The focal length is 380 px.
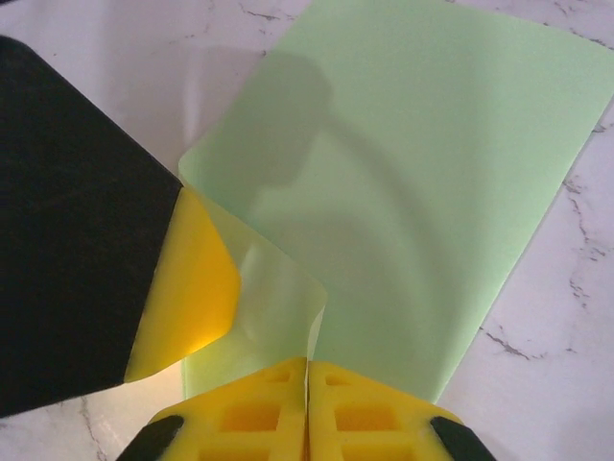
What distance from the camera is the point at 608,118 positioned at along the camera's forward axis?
10.4 centimetres

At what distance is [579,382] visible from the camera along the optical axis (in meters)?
0.09

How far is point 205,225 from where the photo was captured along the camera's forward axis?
0.08 meters

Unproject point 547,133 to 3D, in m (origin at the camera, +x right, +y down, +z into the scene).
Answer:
(0.068, -0.028, 0.105)

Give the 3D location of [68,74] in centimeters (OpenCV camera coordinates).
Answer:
(-9.0, -6.0, 14.1)

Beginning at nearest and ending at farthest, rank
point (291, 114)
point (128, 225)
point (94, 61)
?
point (128, 225)
point (291, 114)
point (94, 61)

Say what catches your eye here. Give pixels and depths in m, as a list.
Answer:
- paper (413, 173): 0.108 m
- marble table (576, 318): 0.091 m

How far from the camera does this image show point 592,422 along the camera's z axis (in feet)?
0.28

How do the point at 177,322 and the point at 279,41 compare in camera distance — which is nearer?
the point at 177,322

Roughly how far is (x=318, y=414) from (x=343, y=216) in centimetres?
5.6

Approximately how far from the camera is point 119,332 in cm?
6.1

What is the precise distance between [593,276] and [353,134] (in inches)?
2.88

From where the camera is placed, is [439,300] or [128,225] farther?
[439,300]

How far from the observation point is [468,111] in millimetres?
111

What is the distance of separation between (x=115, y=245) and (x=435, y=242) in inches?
3.03

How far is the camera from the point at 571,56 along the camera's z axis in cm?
11.1

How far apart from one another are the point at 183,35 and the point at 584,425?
0.17m

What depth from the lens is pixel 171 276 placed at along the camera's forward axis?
68 millimetres
